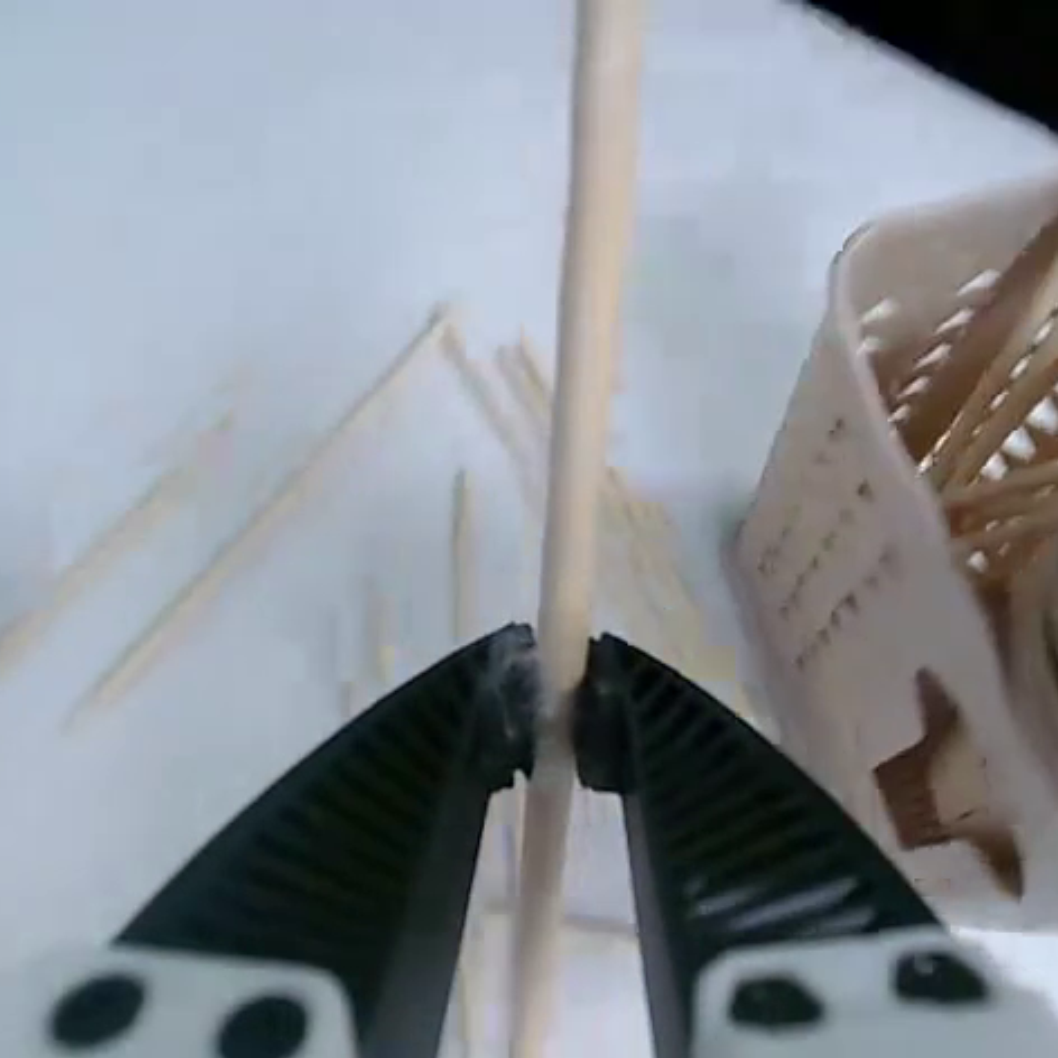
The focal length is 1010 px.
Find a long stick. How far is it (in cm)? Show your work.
Position in the image: (135, 660)
Edge pixels: (90, 710), (449, 318)
Apparent size = √((449 − 90)² + (710 − 318)²) = 532 px
Real size ≈ 18.9 cm
Distance = focal length × real size / apparent size = 1010 × 18.9 / 532 = 35.9 cm
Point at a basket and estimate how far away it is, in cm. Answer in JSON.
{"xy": [873, 588], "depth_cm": 23.1}
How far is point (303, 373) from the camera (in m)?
0.386
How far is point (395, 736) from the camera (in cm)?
11.4
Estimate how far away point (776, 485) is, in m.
0.283
